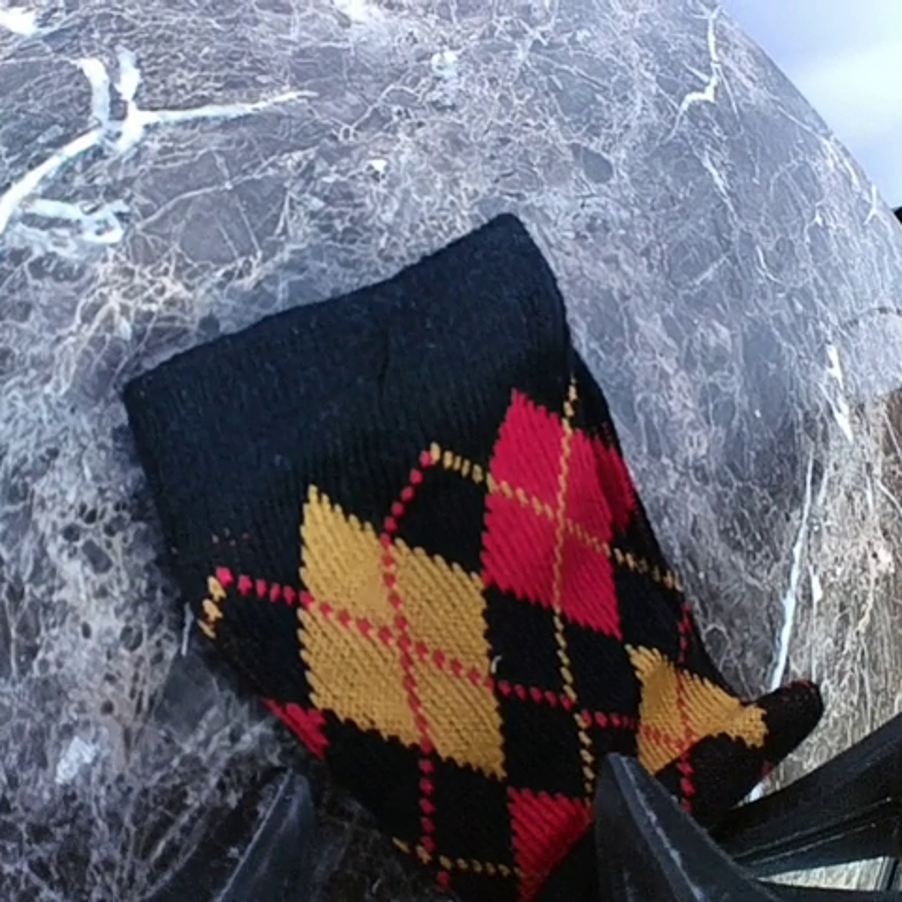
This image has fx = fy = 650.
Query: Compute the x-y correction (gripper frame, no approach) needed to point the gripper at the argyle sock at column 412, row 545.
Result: 0.7cm left, 2.4cm up
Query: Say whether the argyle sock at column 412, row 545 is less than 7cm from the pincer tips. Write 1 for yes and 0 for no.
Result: 1
